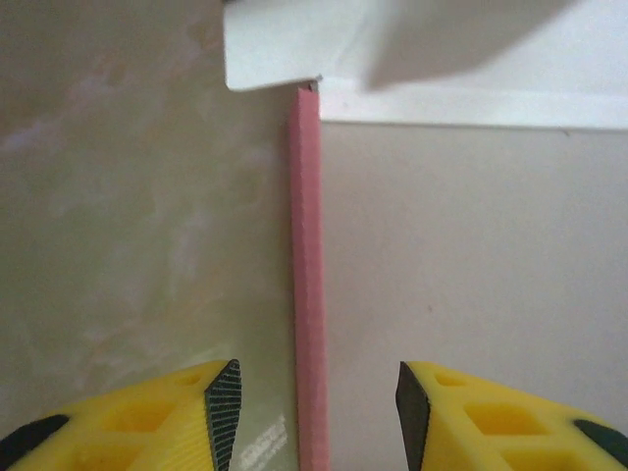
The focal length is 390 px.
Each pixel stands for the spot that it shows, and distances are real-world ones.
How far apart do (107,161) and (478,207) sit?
0.125 meters

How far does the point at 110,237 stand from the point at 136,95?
0.143 feet

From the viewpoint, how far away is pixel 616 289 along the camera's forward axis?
15.3 centimetres

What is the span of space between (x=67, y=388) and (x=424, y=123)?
0.142 meters

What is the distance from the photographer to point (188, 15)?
118 millimetres

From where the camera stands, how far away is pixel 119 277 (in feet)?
0.379

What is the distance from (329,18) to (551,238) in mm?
115

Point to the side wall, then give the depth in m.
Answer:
(306, 274), 0.124 m

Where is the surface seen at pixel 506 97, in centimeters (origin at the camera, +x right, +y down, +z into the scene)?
(7.1, -5.1, 14.1)

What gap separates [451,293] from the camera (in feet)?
0.452

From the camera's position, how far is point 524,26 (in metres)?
0.143

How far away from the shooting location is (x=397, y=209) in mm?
133

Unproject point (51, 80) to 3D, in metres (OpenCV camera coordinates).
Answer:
(-0.076, -0.045, 0.111)

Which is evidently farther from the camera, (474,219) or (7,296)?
(474,219)

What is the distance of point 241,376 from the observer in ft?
0.406

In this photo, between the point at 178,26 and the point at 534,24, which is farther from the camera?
the point at 534,24

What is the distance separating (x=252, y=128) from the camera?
12.3cm
